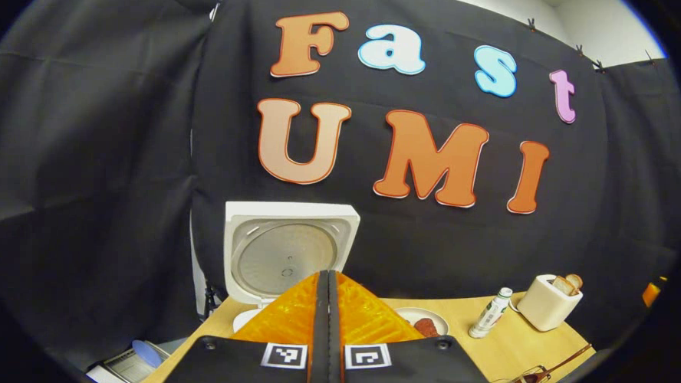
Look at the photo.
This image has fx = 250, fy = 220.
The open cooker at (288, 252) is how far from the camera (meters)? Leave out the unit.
0.375
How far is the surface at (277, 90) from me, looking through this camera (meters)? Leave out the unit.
0.776
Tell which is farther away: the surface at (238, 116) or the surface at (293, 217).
surface at (238, 116)
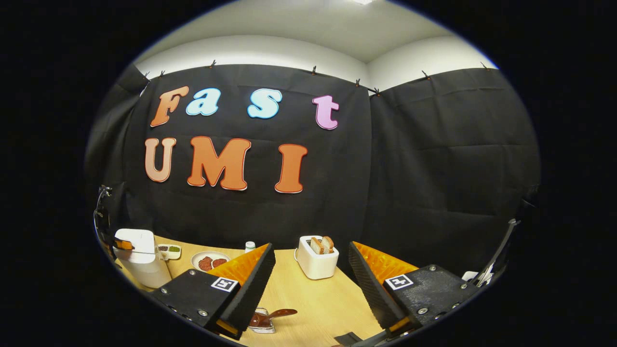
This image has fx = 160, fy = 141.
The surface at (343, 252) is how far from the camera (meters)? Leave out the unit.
1.014
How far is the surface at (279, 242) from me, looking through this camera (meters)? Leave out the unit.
0.887
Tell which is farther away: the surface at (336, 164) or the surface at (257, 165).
surface at (336, 164)
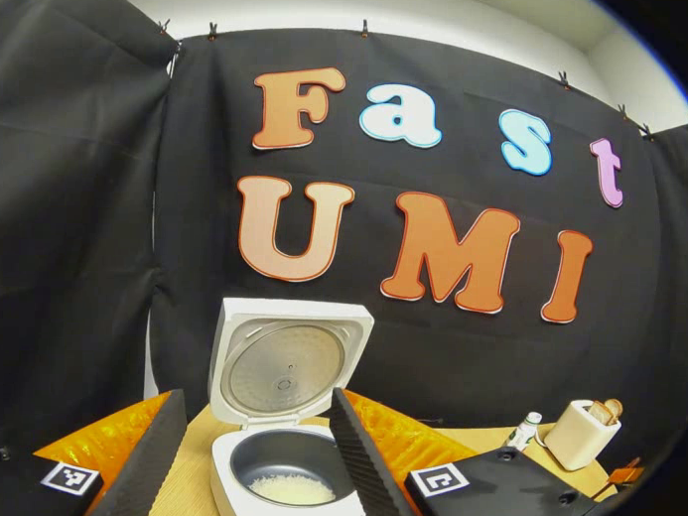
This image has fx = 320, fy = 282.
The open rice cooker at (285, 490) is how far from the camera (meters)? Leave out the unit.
0.410
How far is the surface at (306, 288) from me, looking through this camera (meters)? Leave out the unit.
0.851
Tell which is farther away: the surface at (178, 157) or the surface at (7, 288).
surface at (178, 157)
